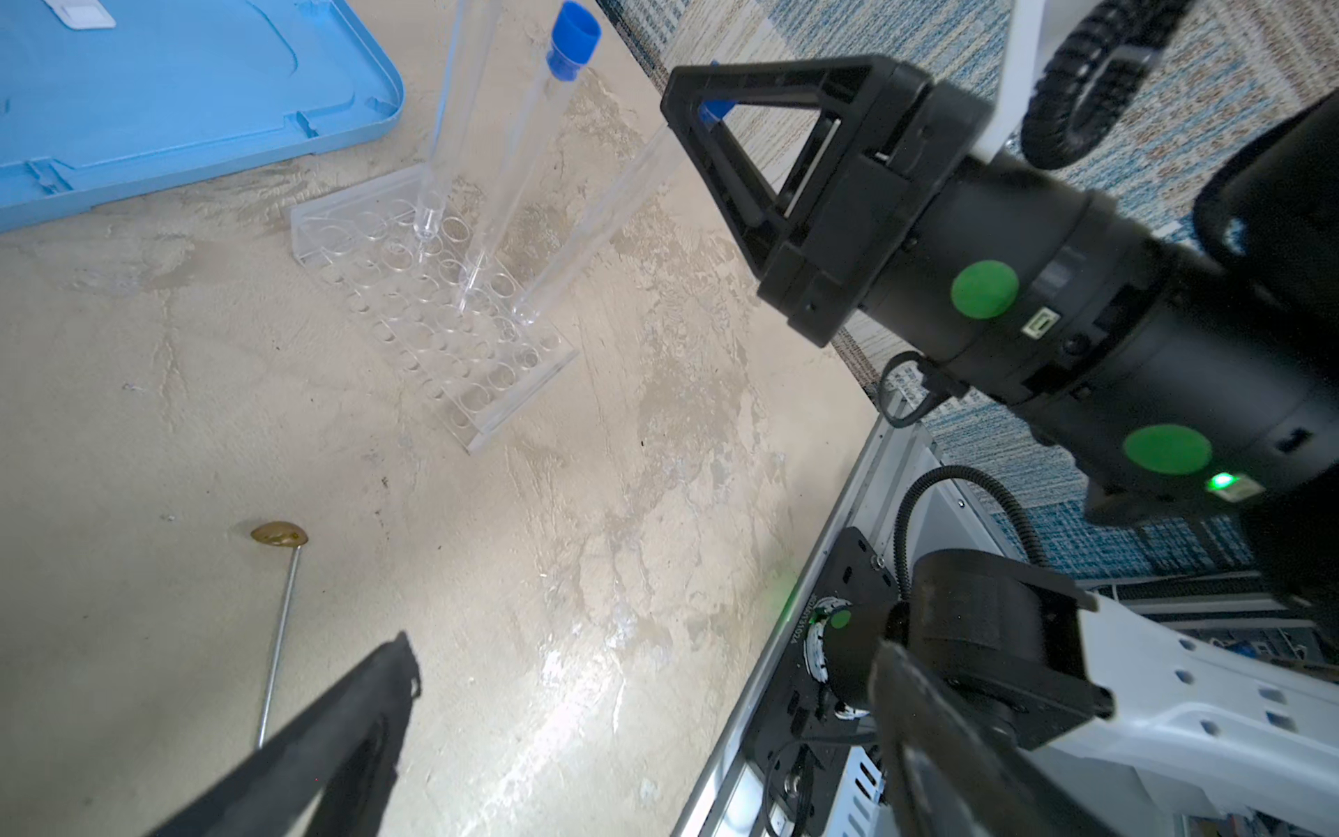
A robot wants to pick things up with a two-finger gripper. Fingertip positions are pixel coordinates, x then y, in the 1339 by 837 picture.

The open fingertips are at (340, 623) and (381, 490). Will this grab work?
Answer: No

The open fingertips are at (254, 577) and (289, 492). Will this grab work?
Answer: Yes

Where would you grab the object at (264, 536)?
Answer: [[242, 606], [308, 469]]

